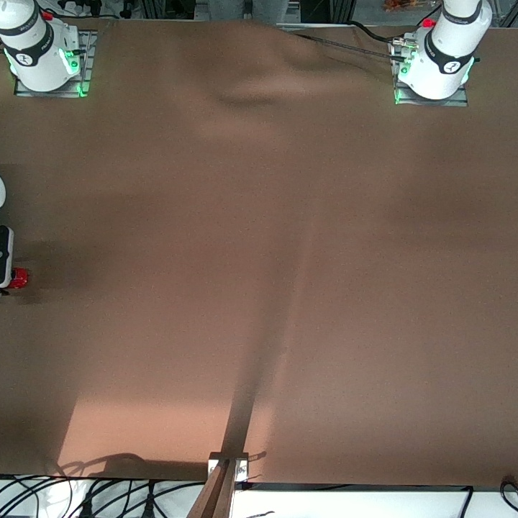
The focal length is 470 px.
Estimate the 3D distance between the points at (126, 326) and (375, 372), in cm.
55.9
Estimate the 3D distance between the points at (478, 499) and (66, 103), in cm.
133.3
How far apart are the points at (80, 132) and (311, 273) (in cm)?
69.1
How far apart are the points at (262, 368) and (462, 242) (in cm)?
56.5
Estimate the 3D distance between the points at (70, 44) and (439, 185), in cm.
103.4
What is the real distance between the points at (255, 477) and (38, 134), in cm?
97.6
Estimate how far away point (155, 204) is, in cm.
115.2
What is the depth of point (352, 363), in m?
1.028
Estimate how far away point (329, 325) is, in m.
1.056
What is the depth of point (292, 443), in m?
0.975
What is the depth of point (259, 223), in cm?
113.7
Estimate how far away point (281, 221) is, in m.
1.137
